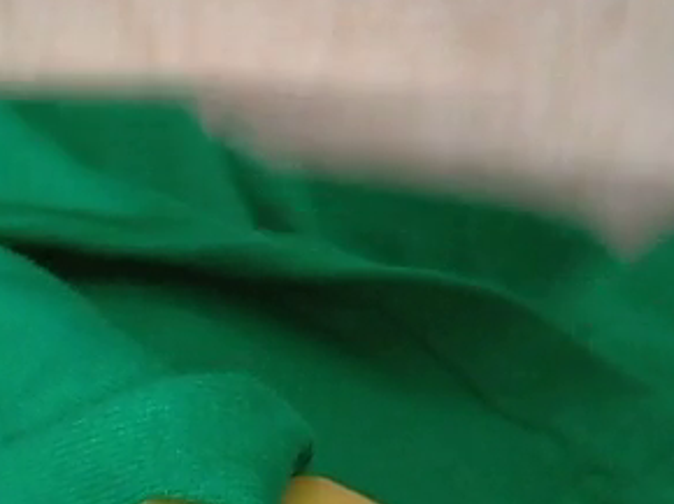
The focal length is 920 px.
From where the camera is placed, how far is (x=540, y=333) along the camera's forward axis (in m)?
0.299

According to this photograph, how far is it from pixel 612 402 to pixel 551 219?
0.261 feet

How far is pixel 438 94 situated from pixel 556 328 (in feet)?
0.448

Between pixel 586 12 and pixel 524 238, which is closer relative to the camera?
pixel 524 238

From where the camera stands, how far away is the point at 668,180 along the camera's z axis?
1.140 ft

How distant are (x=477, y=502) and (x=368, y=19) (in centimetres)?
24.6

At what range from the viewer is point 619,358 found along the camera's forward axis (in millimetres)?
294

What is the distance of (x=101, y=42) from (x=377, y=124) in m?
0.169

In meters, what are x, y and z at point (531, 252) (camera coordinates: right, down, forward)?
(0.069, 0.000, 0.334)

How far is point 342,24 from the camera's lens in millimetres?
435

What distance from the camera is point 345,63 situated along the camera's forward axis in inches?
16.50

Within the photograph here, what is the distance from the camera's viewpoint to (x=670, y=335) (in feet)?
0.983

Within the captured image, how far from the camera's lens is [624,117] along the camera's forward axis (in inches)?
14.49

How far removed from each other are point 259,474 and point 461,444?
0.205m

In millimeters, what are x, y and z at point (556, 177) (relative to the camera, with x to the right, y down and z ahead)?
(84, -29, 359)

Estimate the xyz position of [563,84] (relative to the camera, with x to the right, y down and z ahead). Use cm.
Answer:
(9.4, -7.0, 38.5)

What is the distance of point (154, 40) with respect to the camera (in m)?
0.460

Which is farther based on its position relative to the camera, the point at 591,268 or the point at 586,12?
the point at 586,12

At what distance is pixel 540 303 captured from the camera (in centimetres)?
31.1

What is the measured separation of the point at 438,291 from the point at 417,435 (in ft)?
0.158
